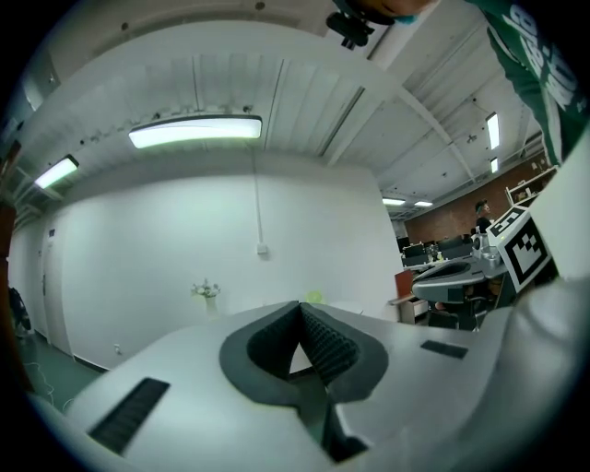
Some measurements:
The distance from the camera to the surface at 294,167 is 156.1 centimetres.
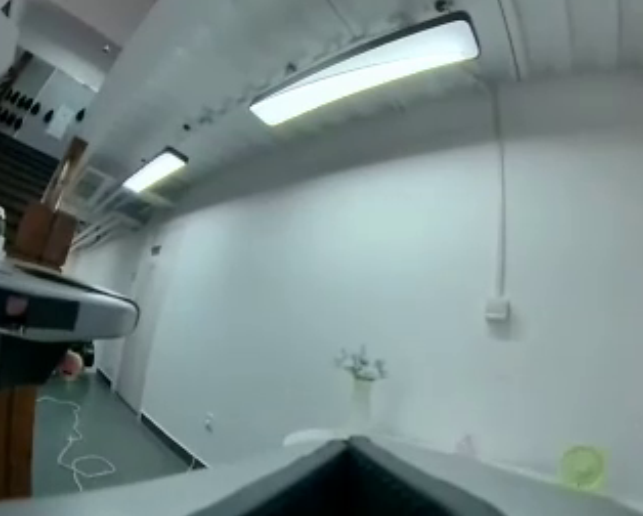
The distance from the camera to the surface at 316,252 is 177.8 centimetres.
